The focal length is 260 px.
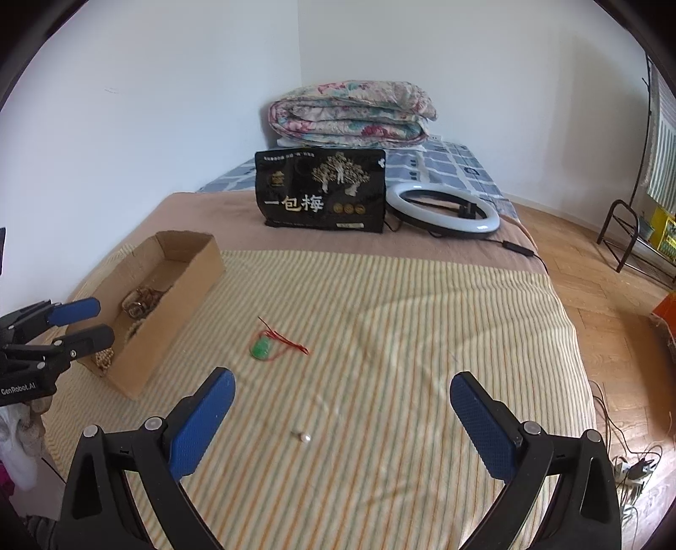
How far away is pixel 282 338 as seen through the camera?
0.29 metres

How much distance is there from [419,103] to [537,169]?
39.65 inches

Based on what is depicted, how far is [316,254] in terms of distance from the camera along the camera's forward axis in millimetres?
397

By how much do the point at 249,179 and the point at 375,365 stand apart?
75.3cm

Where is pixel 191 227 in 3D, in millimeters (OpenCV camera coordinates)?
(-339, -153, 510)

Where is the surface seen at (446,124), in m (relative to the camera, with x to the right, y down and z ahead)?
(0.628, -1.003, 1.201)

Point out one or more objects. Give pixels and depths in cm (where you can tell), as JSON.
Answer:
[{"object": "small pearl earring", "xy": [305, 438], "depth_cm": 20.7}, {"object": "cardboard box", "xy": [186, 254], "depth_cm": 39.0}, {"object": "red cord", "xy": [287, 341]}, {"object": "folded floral quilt", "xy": [353, 114], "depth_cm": 93.4}, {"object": "black printed bag", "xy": [321, 193], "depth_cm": 42.9}, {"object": "ring light", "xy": [444, 210]}]

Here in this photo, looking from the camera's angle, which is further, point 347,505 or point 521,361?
point 521,361

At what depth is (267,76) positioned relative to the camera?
90.1 cm

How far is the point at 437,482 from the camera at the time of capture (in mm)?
170

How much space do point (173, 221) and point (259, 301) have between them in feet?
1.39

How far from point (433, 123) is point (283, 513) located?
5.596ft

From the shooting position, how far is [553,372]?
0.23 meters

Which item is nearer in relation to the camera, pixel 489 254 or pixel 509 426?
pixel 509 426

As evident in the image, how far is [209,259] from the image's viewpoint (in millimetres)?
339

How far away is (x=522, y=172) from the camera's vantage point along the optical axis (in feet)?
4.03

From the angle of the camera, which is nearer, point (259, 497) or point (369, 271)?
point (259, 497)

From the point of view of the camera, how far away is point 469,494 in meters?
0.16
